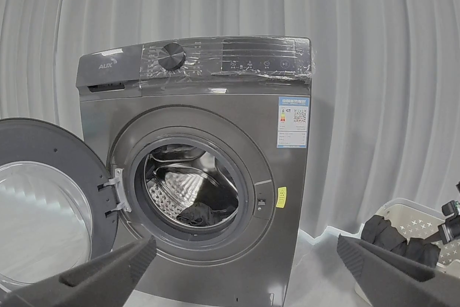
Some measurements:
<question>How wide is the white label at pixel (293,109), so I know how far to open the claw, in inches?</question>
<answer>Around 2.6 inches</answer>
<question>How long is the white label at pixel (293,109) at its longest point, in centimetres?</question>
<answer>Around 11.0 centimetres</answer>
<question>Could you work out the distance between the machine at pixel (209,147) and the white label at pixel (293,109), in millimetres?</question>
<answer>Around 201 millimetres</answer>
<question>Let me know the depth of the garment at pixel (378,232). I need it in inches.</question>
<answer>Around 18.7 inches</answer>
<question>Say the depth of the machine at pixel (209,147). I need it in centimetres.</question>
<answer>Around 42.9 centimetres</answer>
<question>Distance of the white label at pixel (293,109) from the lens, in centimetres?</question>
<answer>Around 39.7 centimetres</answer>
